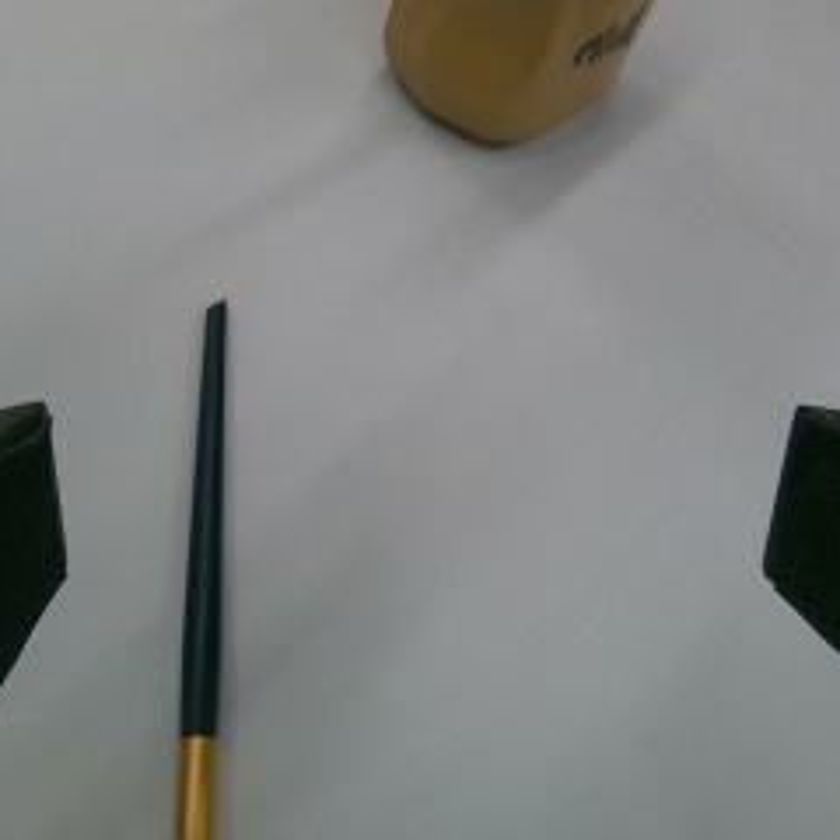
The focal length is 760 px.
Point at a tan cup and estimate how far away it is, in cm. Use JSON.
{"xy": [502, 61], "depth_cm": 21.4}
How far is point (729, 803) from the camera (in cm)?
15.7
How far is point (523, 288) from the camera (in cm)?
21.6
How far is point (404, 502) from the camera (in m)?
0.18
